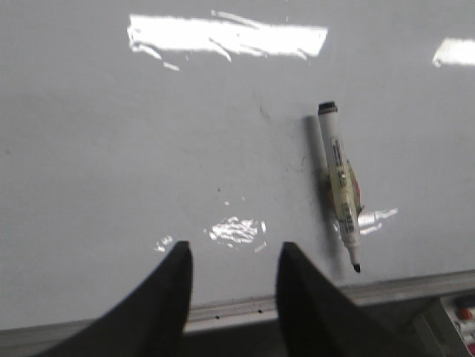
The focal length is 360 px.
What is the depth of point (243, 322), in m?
0.266
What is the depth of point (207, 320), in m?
0.260
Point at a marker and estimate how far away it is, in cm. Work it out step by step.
Location: (345, 191)
Endpoints: (329, 102), (359, 272)
Size in the image = sqrt((359 - 329)**2 + (272 - 102)**2) = 173 px
True size ~ 13.8 cm
Depth = focal length * true size / size in the image = 360 * 13.8 / 173 = 28.7 cm
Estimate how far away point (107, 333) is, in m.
0.065
